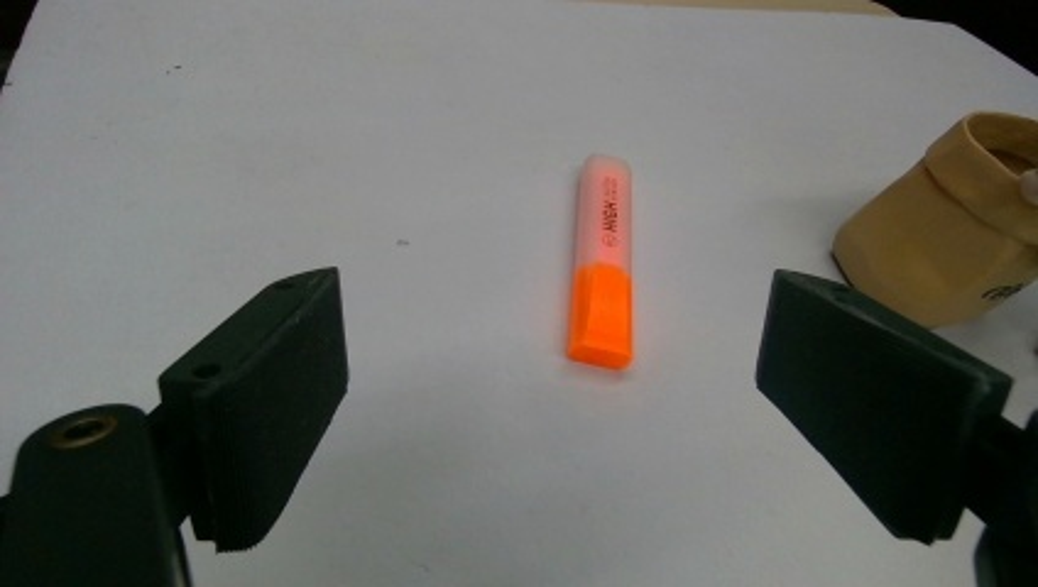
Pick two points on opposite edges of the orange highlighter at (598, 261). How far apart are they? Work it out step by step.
Real size ≈ 2.3 cm
Edge pixels: (576, 261), (630, 261)
Apparent size = 630 - 576 = 54 px
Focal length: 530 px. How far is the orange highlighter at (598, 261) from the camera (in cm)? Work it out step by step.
Depth = focal length · real size / apparent size = 530 · 2.3 / 54 = 22.6 cm
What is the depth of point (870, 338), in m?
0.080
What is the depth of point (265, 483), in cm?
7.1
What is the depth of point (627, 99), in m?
0.336
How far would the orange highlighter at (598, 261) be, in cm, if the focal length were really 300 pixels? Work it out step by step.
Depth = focal length · real size / apparent size = 300 · 2.3 / 54 = 12.8 cm
